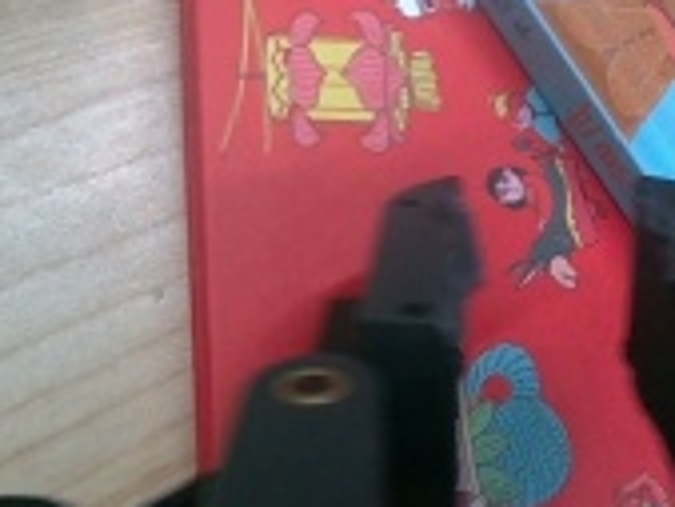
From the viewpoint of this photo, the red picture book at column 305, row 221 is 11.6 cm away.
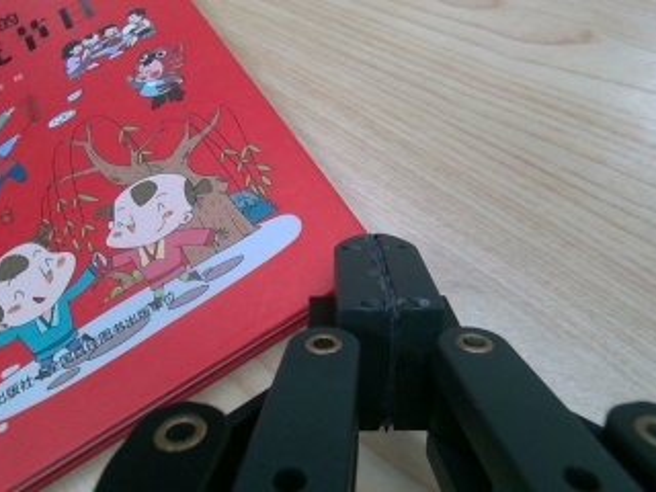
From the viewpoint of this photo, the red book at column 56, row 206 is 12.2 cm away.
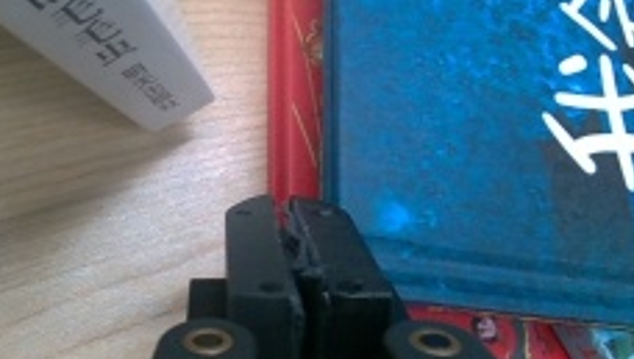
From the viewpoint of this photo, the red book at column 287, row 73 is 13.3 cm away.
